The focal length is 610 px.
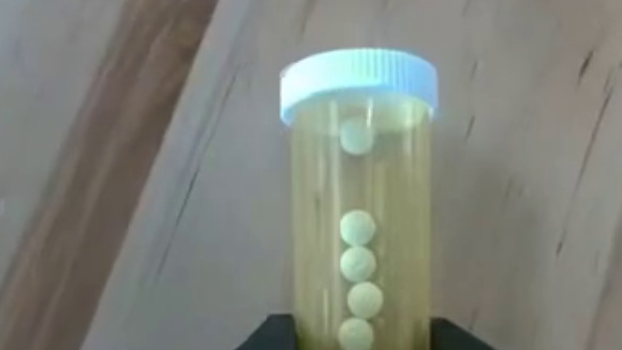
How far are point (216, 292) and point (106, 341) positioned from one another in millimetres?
21

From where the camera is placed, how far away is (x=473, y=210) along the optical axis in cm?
11.4

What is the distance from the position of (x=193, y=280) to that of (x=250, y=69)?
0.041 meters

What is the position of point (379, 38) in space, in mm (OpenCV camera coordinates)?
(13, -26, 121)

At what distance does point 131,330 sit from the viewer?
0.105 m

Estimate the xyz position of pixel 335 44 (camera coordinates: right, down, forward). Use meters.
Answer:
(0.005, -0.025, 0.120)

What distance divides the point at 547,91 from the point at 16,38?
101 millimetres

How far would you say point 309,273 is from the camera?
102 mm

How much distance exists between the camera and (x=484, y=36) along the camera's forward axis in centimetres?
12.2

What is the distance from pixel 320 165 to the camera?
0.105m

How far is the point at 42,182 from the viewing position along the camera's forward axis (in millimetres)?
110

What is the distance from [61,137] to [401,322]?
6.9cm

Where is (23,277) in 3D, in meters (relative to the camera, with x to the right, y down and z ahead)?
(-0.051, 0.018, 0.106)

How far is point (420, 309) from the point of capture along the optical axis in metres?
0.100

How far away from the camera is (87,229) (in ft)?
0.357

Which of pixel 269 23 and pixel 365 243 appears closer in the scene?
pixel 365 243

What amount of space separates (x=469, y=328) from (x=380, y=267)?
0.023 metres

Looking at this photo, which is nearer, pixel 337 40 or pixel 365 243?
pixel 365 243

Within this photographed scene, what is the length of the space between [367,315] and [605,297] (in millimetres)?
48

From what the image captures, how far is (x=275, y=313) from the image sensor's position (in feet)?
0.352
